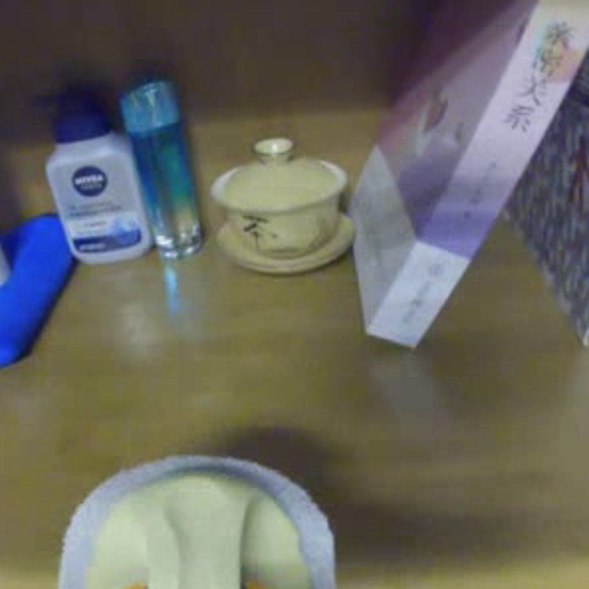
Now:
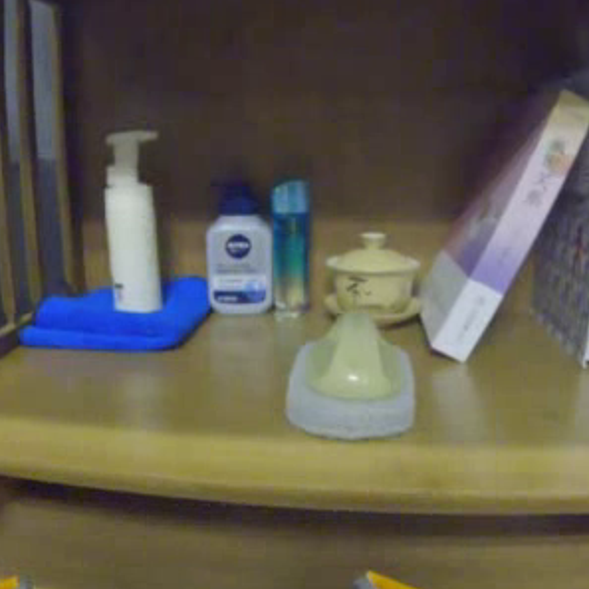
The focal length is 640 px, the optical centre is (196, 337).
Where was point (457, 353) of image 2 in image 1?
[406, 338]
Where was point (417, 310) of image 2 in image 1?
[346, 243]
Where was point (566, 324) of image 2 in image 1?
[559, 264]
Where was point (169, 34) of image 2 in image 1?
out of view
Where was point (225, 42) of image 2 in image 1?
out of view
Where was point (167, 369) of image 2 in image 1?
[9, 407]
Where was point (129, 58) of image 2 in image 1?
out of view
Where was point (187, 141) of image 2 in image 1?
out of view
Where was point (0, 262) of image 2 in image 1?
out of view
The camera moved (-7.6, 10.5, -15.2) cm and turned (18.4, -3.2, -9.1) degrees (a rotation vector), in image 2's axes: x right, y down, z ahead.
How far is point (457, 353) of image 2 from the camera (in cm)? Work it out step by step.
Same point in image 1: (406, 338)
Lens distortion: too large to triangulate
Estimated depth ≈ 44.9 cm
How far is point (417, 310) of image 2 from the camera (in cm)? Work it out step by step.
Same point in image 1: (346, 243)
Lens distortion: too large to triangulate
Estimated depth ≈ 53.8 cm
